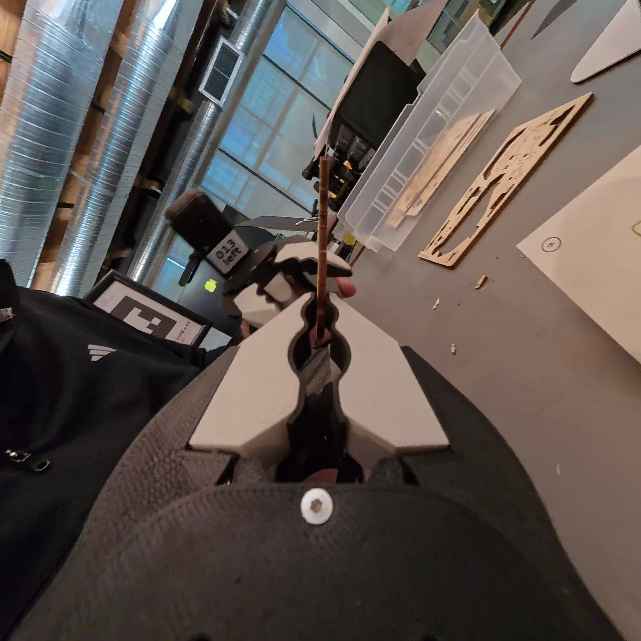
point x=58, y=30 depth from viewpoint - 1780 millimeters
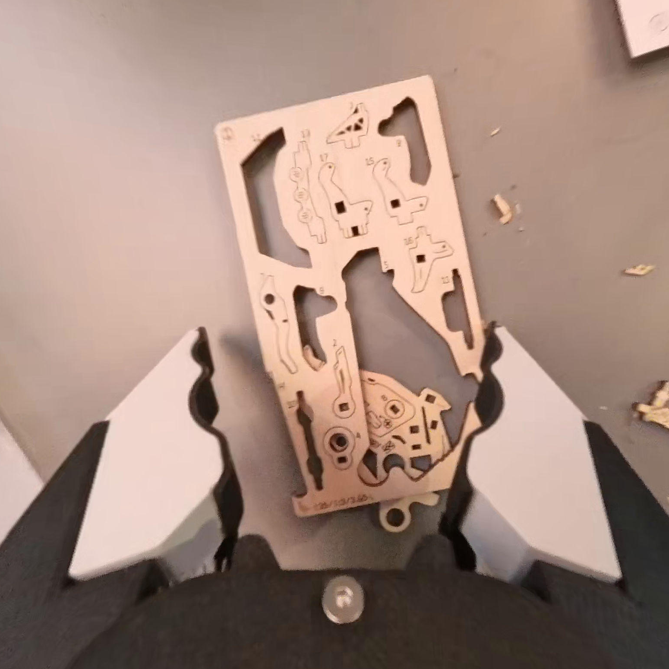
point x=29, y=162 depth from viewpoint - 169 millimeters
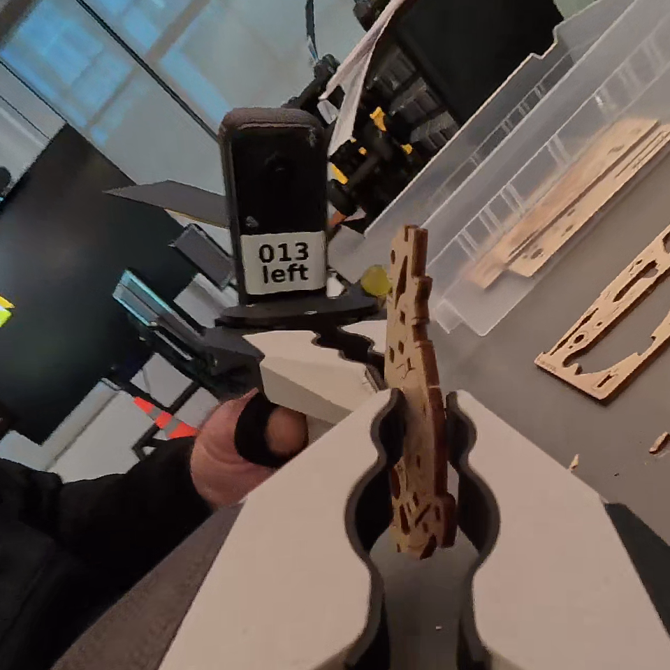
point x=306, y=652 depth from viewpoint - 64 millimeters
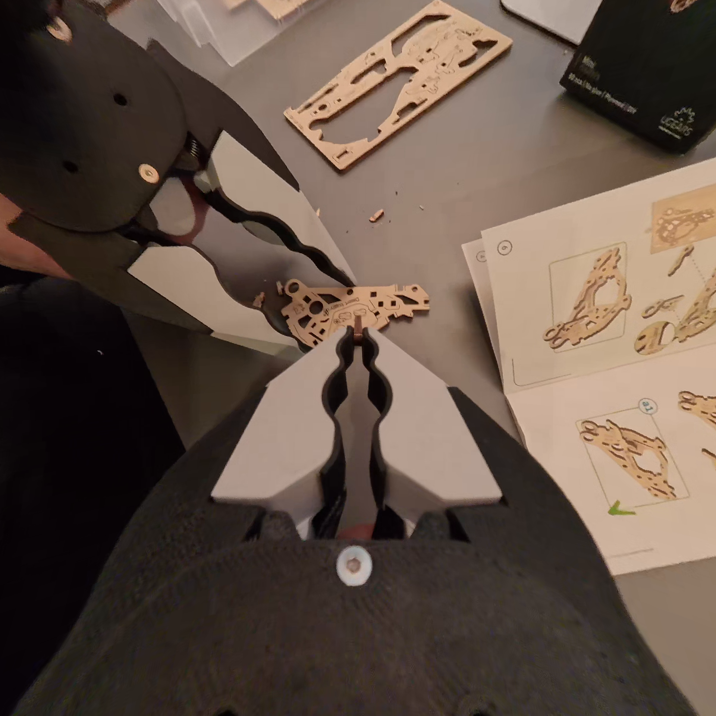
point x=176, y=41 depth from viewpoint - 323 millimeters
